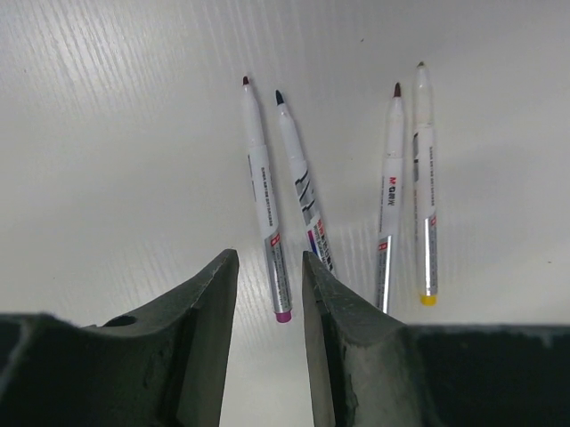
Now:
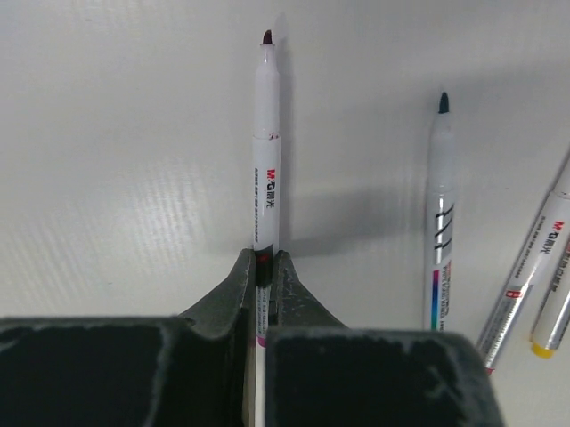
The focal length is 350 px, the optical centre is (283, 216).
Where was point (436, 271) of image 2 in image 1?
[310, 231]
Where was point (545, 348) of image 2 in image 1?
[427, 294]
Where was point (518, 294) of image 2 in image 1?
[386, 246]
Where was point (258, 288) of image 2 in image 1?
on the gripper
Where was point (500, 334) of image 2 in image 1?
[383, 286]
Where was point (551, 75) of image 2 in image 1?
[350, 70]
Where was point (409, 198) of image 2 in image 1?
[275, 174]
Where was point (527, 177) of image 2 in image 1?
[361, 146]
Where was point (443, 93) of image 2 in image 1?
[276, 91]
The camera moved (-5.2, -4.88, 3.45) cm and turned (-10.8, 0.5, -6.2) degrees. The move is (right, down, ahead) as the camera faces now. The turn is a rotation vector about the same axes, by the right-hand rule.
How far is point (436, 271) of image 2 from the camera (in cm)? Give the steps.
Match in image 1: (310, 231)
Lens distortion: small
Without the rotation = (310, 231) rotated by (10.8, -0.5, 6.2) degrees = (309, 168)
Parallax in x = 309 - 436 = -127 px
Pixels from centre = 309 - 283 = 26 px
Depth = (focal length * move right - pixels from centre * move ahead) / parallax = (350 * (-5.2) - 26 * 3.45) / (-127) = (-1820 - 89.7) / (-127) = -1909.7 / (-127) = 15.0 cm
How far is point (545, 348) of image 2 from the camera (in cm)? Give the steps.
Match in image 1: (427, 294)
Lens distortion: small
Without the rotation = (427, 294) rotated by (10.8, -0.5, 6.2) degrees = (414, 241)
Parallax in x = 414 - 545 = -131 px
Pixels from centre = 414 - 283 = 131 px
Depth = (focal length * move right - pixels from centre * move ahead) / parallax = (350 * (-5.2) - 131 * 3.45) / (-131) = (-1820 - 451.95) / (-131) = -2271.95 / (-131) = 17.3 cm
